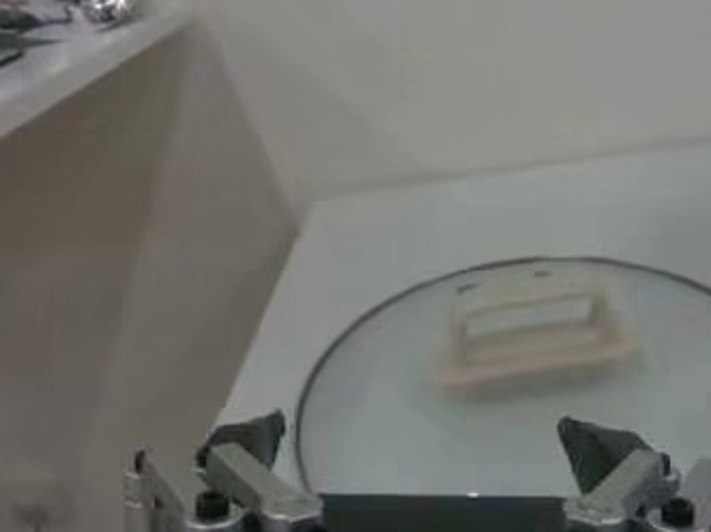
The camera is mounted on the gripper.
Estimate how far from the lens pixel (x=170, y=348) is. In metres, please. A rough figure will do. 0.84 m
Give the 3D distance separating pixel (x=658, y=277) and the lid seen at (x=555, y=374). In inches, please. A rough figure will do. 5 in
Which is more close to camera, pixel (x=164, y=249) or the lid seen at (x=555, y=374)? The lid seen at (x=555, y=374)
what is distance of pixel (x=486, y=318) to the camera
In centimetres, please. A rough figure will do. 38 cm
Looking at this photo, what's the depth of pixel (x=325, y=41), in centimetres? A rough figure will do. 64 cm
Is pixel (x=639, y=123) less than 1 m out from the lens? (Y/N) Y
